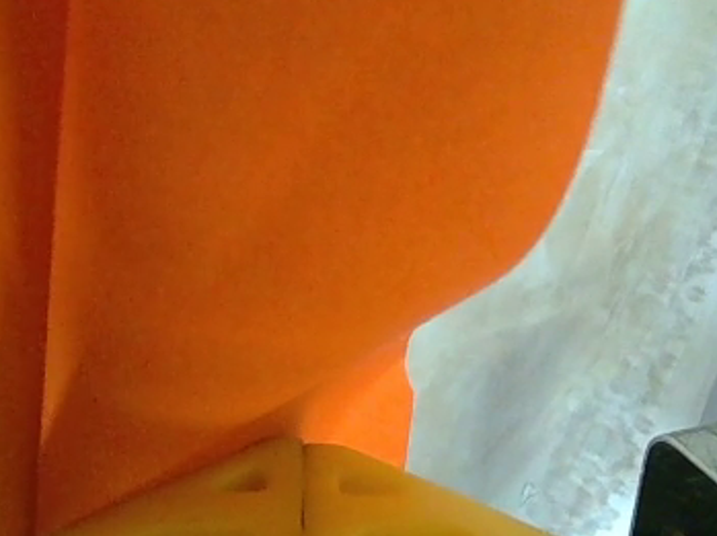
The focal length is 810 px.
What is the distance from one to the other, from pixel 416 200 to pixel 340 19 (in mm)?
18

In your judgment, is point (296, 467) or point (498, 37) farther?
point (296, 467)

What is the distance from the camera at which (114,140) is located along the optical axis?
6.1 centimetres

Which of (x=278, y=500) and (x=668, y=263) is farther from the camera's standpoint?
(x=668, y=263)

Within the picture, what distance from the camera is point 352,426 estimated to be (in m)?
0.10

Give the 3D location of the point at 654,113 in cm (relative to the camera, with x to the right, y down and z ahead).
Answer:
(6.9, -3.6, 19.1)

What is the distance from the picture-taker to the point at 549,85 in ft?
0.23

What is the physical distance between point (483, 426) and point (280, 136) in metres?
0.12

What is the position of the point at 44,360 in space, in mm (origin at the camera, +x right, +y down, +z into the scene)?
(-26, 8, 66)

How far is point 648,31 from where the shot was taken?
163mm

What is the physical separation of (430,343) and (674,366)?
0.30 meters

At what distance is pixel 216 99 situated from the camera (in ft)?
0.20

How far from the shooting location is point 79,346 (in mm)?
67

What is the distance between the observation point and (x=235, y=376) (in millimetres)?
76

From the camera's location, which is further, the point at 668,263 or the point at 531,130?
the point at 668,263

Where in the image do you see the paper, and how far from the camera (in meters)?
[311, 60], 0.063 meters

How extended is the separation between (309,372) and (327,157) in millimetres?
24

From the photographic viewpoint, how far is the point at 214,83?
0.200ft
